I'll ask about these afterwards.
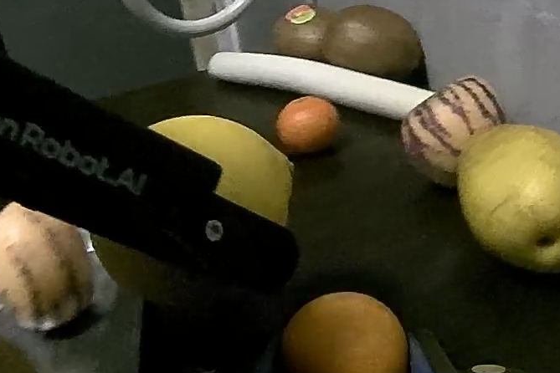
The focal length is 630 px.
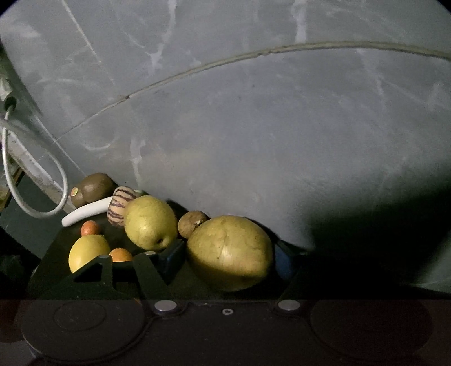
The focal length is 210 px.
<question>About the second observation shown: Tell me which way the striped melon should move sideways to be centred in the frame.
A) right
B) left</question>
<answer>A</answer>
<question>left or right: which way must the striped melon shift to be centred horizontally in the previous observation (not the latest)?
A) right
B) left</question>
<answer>B</answer>
